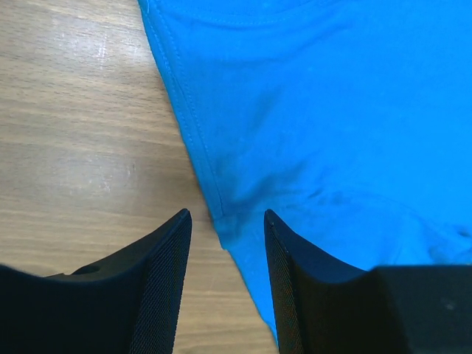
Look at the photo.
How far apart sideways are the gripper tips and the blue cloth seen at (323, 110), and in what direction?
Right by 5.9 centimeters.
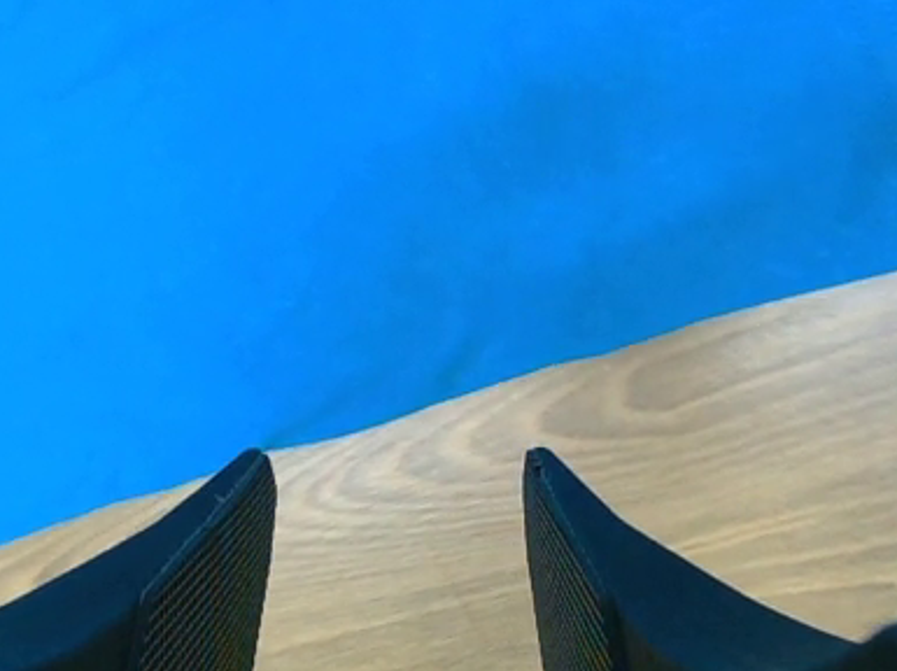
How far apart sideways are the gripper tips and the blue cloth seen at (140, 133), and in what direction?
Left by 6.9 centimeters.
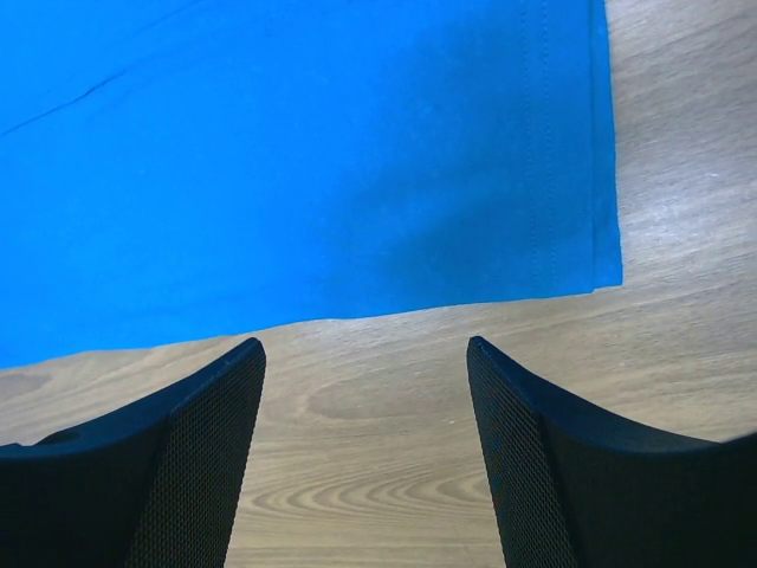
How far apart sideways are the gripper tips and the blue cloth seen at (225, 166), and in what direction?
Left by 6.4 centimeters.
